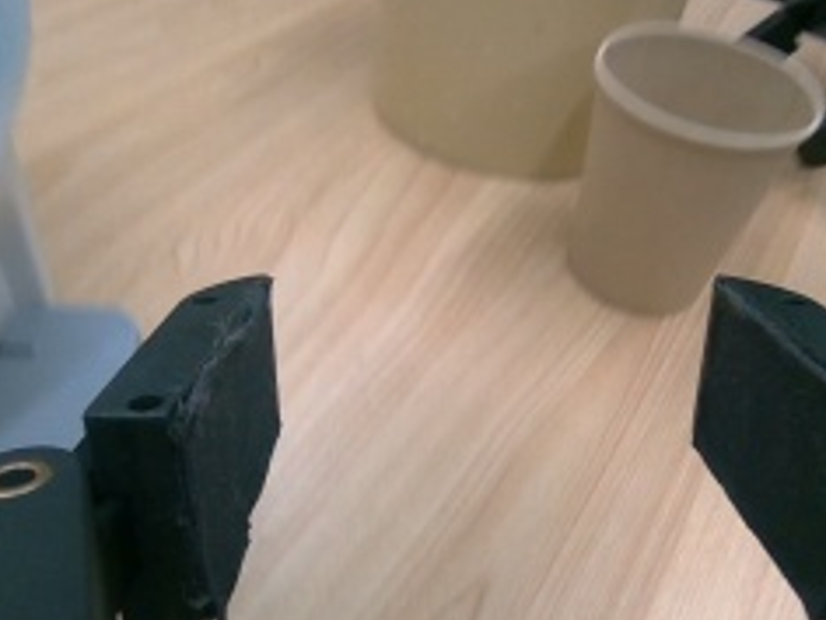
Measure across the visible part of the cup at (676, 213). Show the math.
Real size ≈ 10.1 cm
Edge pixels: (651, 313), (723, 35)
Size in the image = √((723 − 651)² + (313 − 35)²) = 287 px
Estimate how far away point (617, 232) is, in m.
0.26
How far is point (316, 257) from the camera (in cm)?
28.6
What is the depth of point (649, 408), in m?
0.25
